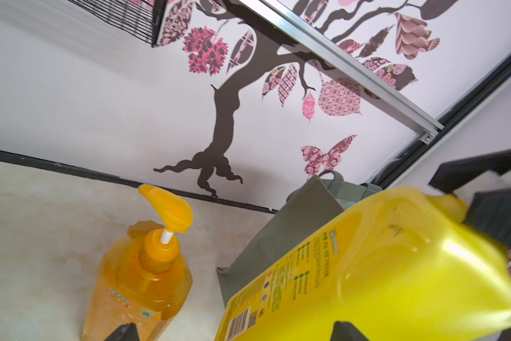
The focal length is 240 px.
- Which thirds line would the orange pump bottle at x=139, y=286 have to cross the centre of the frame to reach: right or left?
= right
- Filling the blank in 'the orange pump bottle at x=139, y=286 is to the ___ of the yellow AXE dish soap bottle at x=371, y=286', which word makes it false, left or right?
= right
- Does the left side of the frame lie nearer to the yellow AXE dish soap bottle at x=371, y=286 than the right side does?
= no
